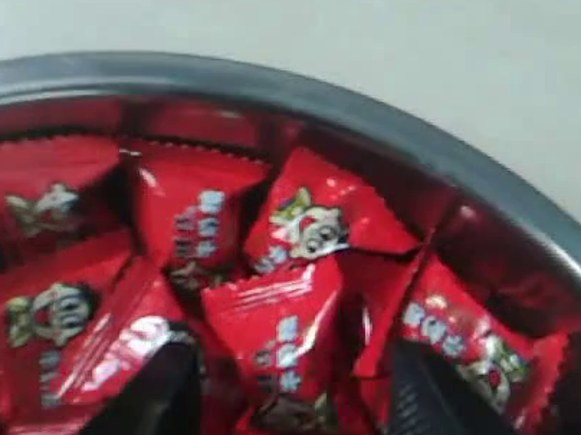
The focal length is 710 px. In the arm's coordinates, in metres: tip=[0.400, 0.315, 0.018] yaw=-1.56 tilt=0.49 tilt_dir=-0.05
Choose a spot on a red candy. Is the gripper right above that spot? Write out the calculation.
Red candy: pixel (30, 185)
Going straight down, the gripper lands at: (296, 386)
Offset right in the picture ≈ -0.048 m
Offset up in the picture ≈ 0.035 m
Picture right, in the arm's axes = (cos(yaw), sin(yaw)) = (cos(-1.56), sin(-1.56)) = (0.011, -1.000)
Picture up, in the arm's axes = (-sin(yaw), cos(yaw)) = (1.000, 0.011)
Move = offset right × picture right + offset up × picture up = -0.048 × (0.011, -1.000) + 0.035 × (1.000, 0.011) = (0.034, 0.048) m
New position = tip + move = (0.400, 0.315) + (0.034, 0.048) = (0.434, 0.363) m
Length of the move = √(0.034² + 0.048²) = 0.059 m
Lined up (within 0.02 m)? 0.059 ≥ 0.02, so no
